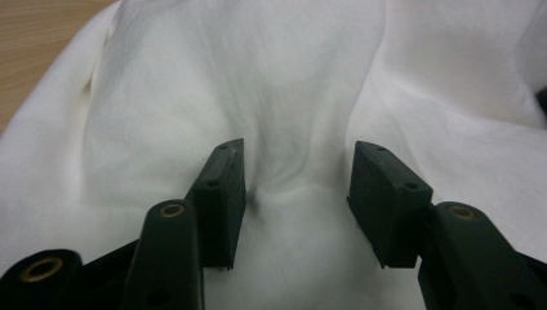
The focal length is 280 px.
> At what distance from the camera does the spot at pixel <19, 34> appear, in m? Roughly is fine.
Somewhere near 0.24m.
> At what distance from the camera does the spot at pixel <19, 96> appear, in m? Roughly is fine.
Somewhere near 0.20m.
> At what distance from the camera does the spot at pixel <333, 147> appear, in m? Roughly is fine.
Somewhere near 0.16m.
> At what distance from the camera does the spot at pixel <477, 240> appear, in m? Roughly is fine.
Somewhere near 0.06m.
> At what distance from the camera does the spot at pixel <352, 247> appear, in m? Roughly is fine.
Somewhere near 0.12m.
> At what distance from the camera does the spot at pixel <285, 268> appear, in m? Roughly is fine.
Somewhere near 0.11m.
